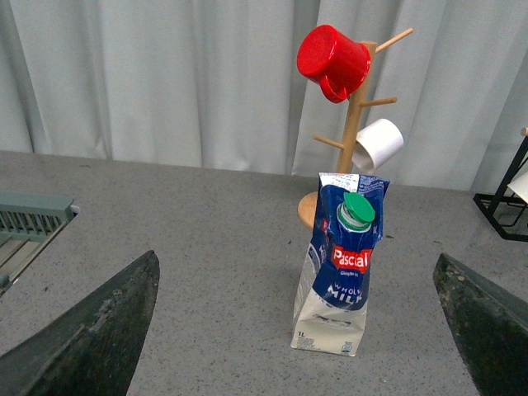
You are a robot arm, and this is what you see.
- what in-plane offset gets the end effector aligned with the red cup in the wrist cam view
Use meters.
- Slide 0.074 meters to the right and 0.019 meters up.
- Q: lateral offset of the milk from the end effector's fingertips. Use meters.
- I'd say 0.056 meters to the right.
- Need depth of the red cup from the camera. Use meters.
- About 0.395 meters.
